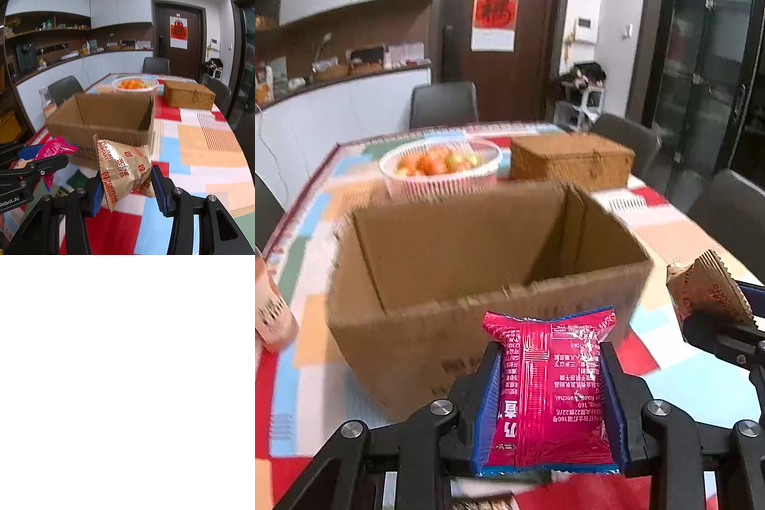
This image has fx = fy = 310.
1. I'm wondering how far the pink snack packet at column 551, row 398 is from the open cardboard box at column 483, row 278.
10.6 inches.
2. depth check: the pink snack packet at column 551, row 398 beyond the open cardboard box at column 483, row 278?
Nope.
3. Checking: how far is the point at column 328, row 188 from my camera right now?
26.8 inches.
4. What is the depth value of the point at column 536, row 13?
75.1 inches.
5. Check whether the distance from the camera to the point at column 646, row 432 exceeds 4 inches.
Nope.
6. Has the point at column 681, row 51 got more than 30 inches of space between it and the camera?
Yep.
